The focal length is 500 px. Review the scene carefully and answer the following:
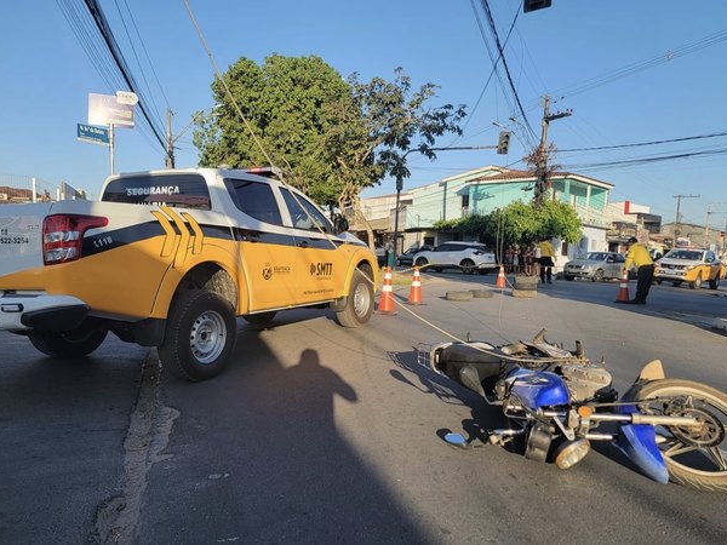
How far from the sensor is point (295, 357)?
19.9 ft

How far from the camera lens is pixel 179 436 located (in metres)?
3.72

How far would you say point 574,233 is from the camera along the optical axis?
30859 mm

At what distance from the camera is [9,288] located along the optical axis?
4.03 m

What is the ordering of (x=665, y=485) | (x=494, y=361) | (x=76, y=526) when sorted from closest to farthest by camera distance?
(x=76, y=526) → (x=665, y=485) → (x=494, y=361)

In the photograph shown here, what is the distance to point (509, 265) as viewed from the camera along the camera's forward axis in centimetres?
2984

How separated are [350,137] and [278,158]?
7807 millimetres

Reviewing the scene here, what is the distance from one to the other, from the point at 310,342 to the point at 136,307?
3.03m

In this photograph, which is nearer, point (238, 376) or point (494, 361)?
point (494, 361)

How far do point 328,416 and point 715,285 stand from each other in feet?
80.7

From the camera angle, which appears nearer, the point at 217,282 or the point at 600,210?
the point at 217,282

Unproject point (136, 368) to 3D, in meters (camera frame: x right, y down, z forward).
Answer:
(-2.48, 1.05, 5.53)

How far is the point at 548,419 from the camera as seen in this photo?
3180 mm

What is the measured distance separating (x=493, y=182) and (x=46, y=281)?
3744 cm

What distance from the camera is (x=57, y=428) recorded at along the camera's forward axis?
376 cm

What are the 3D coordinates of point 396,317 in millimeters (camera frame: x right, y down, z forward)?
(635, 863, 9573)

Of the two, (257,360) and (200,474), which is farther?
(257,360)

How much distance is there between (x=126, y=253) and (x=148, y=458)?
1.69 metres

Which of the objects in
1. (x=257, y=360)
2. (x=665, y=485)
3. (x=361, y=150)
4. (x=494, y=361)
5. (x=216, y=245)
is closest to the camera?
(x=665, y=485)

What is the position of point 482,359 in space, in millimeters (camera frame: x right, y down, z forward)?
(922, 669, 3878)

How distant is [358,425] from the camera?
397 cm

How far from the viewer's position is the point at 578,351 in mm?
3799

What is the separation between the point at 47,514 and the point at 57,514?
48 mm
